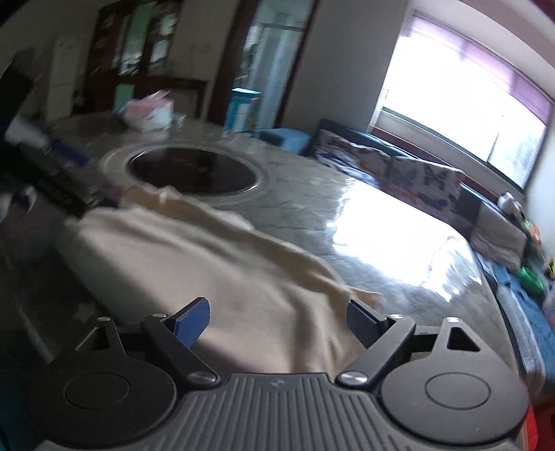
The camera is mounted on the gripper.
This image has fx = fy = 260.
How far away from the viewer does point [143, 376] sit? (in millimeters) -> 52 mm
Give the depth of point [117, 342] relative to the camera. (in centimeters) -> 6 cm
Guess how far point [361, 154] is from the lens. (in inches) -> 71 in
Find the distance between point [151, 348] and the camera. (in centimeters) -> 7 cm
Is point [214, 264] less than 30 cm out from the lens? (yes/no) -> Yes
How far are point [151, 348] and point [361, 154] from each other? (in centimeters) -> 199 cm
